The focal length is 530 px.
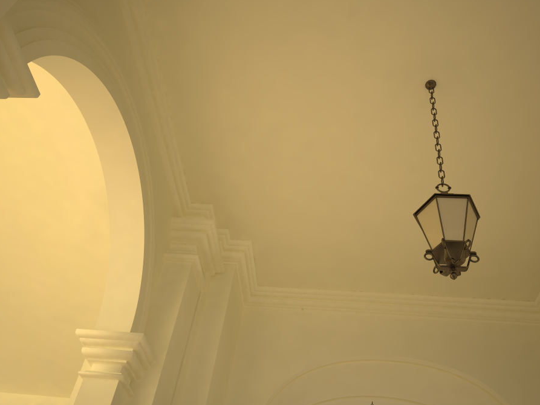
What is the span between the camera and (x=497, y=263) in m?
7.09

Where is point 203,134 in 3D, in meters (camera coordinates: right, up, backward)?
(-0.76, 0.76, -6.30)

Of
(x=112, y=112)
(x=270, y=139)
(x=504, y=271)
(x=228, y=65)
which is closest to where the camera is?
(x=112, y=112)

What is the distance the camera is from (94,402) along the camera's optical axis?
4.66 m

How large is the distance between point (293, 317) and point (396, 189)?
8.42ft

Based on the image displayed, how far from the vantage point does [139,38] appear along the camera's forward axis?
550 cm

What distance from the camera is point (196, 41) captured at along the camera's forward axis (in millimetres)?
5577

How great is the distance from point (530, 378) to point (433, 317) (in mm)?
1523

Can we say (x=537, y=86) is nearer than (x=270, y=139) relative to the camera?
Yes

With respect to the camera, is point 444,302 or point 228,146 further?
point 444,302

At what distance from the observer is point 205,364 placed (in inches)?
243

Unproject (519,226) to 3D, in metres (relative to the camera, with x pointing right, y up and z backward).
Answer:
(3.11, -0.31, -6.63)

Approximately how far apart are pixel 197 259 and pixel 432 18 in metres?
3.52

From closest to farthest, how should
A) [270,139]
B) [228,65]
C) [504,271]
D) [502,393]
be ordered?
[228,65] < [270,139] < [502,393] < [504,271]

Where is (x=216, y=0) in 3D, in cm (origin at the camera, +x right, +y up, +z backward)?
(-50, 184, -529)

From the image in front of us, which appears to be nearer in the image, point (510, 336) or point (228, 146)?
point (228, 146)

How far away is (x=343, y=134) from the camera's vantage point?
6.07m

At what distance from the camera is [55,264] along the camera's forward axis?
8451 millimetres

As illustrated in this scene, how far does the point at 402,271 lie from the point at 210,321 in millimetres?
2808

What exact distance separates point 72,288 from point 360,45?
6.18 metres

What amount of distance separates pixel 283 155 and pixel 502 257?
325cm

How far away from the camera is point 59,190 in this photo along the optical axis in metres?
7.34

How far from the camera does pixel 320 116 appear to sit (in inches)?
235
